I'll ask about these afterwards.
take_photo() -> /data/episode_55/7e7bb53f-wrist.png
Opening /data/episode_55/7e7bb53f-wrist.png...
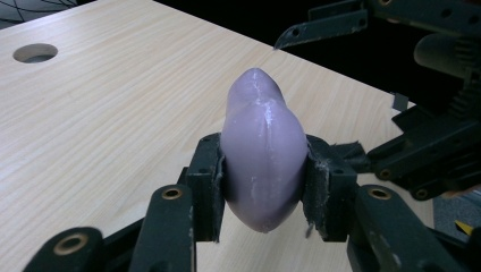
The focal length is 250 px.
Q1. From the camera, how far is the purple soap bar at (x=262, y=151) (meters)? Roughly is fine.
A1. Looks like 0.08 m.

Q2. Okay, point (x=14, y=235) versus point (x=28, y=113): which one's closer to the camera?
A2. I'd say point (x=14, y=235).

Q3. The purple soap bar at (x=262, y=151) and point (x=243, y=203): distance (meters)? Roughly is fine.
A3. Roughly 0.02 m in a straight line.

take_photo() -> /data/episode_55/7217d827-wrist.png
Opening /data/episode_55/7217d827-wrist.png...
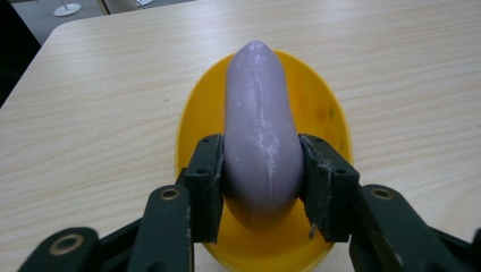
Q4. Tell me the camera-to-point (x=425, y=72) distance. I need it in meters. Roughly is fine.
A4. Close to 0.22 m.

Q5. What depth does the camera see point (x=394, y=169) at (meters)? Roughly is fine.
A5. Its depth is about 0.16 m.

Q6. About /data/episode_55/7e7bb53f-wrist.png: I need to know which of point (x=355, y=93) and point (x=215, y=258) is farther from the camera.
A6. It would be point (x=355, y=93).

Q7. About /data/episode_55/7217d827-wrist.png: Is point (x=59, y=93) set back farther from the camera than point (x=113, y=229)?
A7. Yes.

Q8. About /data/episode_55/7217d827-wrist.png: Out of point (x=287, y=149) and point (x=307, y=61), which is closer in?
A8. That would be point (x=287, y=149).

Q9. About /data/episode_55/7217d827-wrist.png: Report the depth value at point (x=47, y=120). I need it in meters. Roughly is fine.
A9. I'd say 0.21 m.

